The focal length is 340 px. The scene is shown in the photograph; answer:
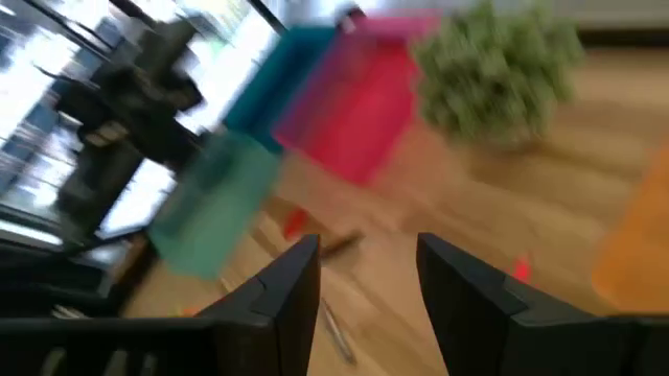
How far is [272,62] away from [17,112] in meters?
2.346

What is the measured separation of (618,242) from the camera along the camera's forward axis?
27.8 cm

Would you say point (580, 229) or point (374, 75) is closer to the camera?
point (580, 229)

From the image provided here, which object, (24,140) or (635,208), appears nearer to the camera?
(635,208)

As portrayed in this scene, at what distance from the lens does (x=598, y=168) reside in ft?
1.020

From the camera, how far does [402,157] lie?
0.455m

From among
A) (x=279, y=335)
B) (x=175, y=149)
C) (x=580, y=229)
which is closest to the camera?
(x=279, y=335)

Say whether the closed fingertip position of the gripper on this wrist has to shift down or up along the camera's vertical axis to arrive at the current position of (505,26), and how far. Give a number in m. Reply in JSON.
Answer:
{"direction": "up", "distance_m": 0.151}

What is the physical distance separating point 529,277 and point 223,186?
0.573 meters

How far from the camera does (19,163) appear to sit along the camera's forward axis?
7.540 feet

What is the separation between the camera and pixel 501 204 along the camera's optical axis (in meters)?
0.350

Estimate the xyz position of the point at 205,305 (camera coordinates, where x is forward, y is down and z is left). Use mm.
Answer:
(551, 191, 222)

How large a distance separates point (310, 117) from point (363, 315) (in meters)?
0.344

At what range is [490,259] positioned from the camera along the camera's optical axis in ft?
1.083

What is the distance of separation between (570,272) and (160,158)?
26.79 inches

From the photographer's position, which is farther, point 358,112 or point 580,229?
point 358,112

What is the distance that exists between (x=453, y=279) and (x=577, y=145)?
0.332 metres

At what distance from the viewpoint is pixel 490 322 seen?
0.212 feet

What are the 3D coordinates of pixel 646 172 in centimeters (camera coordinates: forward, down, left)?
(28.8, -1.4, -26.2)

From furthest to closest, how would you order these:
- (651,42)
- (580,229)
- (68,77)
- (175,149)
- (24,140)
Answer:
(24,140) > (175,149) > (68,77) > (651,42) > (580,229)

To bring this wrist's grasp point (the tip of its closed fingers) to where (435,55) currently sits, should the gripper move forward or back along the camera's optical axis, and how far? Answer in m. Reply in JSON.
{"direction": "forward", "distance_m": 0.196}

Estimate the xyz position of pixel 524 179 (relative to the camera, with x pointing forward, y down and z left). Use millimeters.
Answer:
(347, -10, -188)

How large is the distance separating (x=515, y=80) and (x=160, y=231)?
66.5 centimetres

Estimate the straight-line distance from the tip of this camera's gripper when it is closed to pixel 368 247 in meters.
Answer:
0.316

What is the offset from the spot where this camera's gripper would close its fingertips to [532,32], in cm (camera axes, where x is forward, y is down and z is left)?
(16.6, -14.7, -14.6)

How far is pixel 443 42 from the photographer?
1.014ft

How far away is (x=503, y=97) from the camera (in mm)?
289
